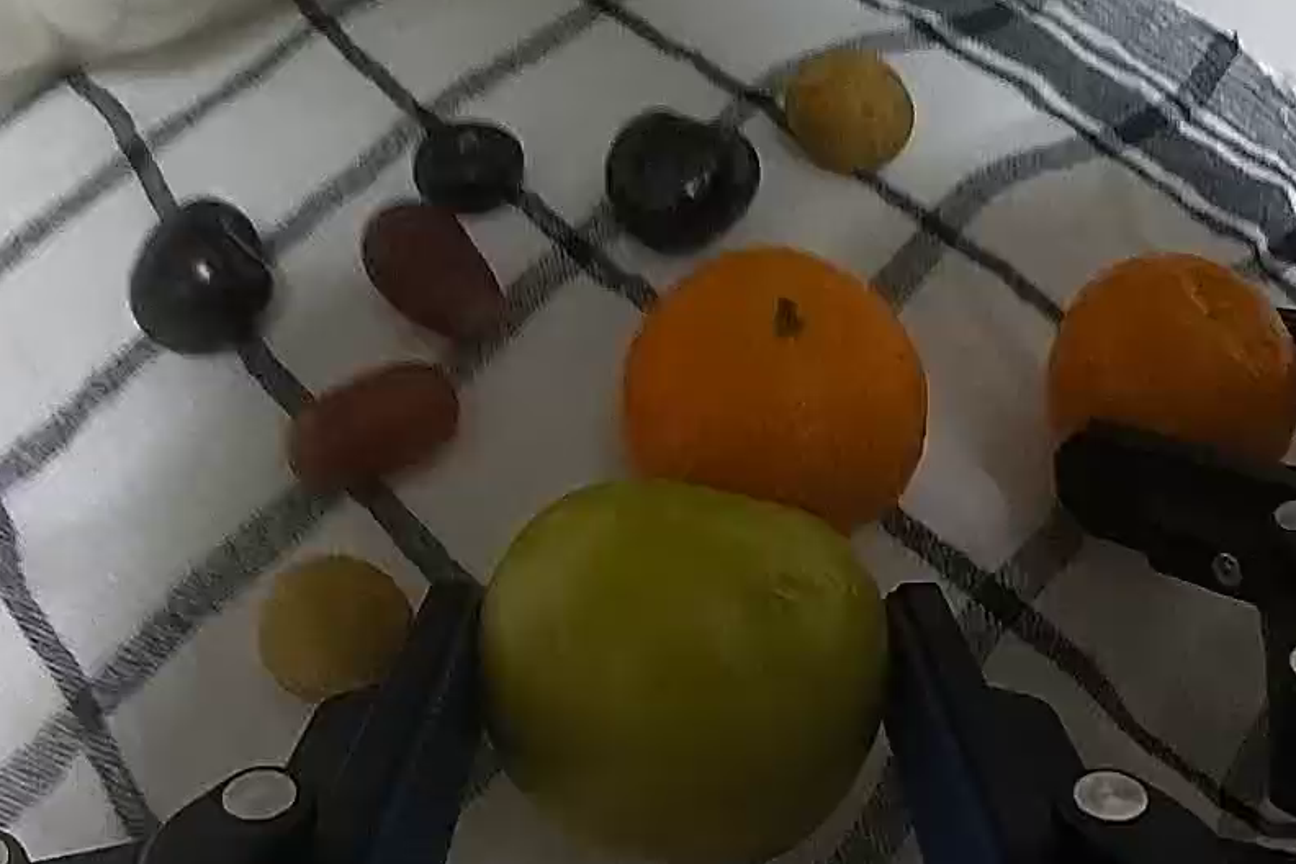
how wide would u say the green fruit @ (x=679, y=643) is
43 millimeters

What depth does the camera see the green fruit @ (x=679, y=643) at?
94 millimeters

